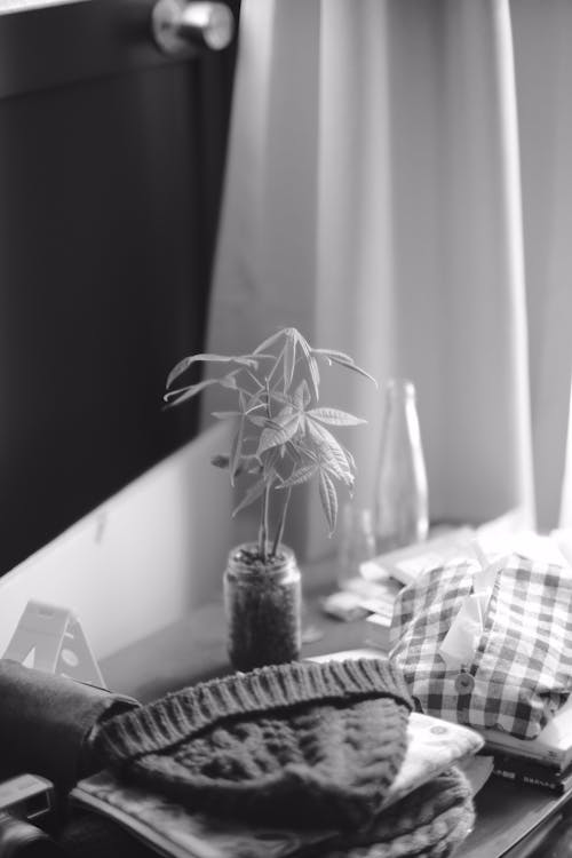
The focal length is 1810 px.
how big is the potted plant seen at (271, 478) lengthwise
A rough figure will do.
1 ft
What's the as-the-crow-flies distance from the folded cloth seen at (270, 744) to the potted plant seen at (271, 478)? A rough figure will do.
1 ft
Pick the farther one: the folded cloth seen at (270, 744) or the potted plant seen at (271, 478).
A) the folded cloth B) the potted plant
B
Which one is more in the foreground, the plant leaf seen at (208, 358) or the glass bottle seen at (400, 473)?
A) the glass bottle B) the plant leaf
B
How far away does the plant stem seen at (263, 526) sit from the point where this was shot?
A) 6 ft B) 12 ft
A
